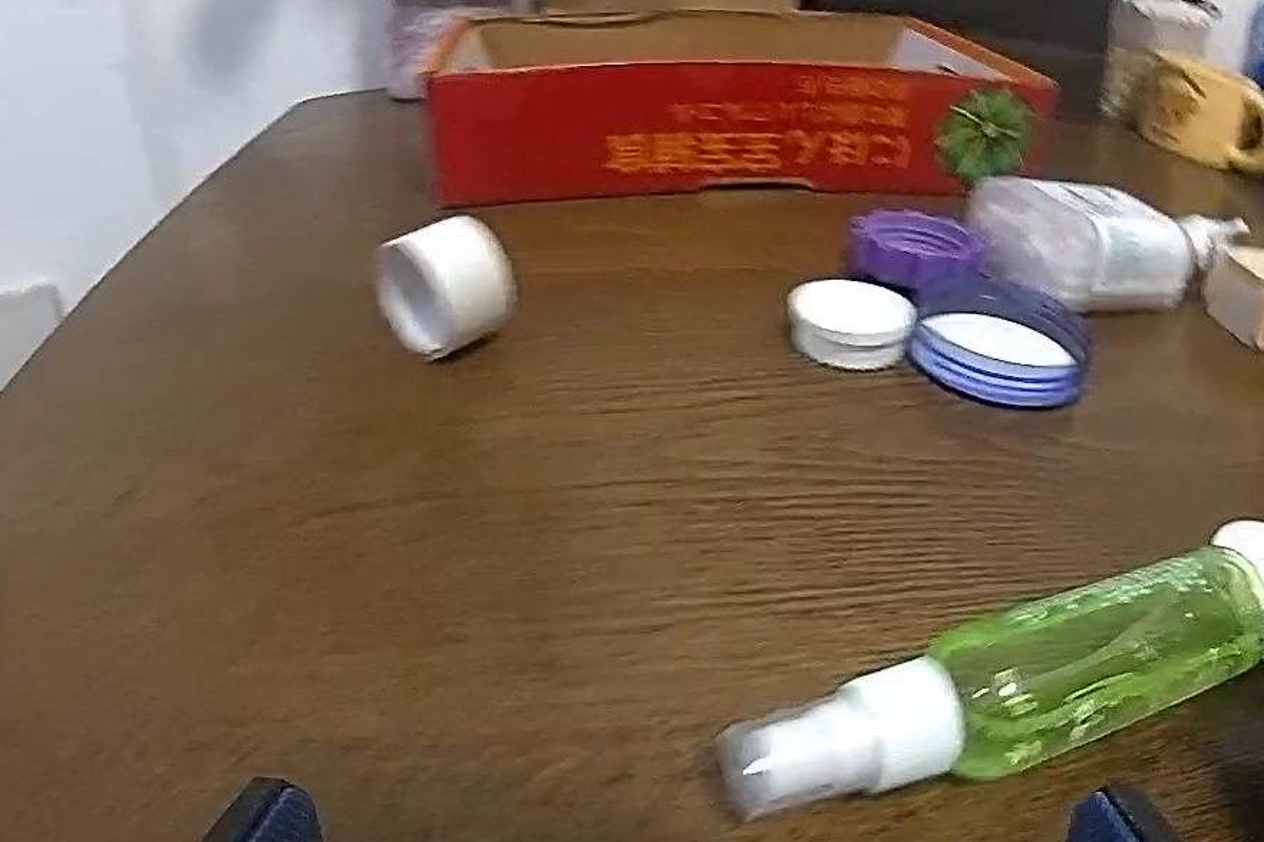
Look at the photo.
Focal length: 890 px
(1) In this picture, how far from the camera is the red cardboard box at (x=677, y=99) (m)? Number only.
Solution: 0.378
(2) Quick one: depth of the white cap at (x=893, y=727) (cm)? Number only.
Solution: 15.2
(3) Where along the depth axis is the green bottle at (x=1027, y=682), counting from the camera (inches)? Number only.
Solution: 6.1
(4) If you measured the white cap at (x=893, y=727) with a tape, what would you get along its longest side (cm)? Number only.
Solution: 4.5
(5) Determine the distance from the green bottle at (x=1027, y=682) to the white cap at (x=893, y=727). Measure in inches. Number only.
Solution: 1.1
